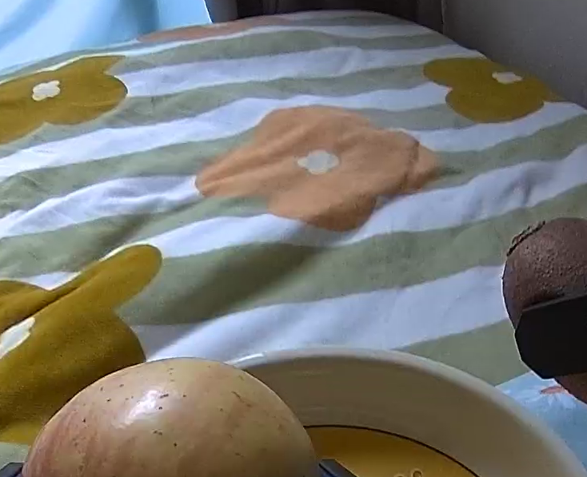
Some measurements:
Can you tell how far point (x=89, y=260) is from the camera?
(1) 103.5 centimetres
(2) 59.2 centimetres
2
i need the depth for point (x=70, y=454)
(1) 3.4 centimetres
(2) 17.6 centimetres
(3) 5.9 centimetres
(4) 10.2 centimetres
4
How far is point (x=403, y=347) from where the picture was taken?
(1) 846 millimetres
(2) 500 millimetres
2
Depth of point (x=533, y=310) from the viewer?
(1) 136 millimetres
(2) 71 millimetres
1
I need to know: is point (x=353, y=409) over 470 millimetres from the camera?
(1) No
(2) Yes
1
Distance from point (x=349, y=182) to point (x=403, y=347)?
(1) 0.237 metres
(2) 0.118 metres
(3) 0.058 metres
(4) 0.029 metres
1
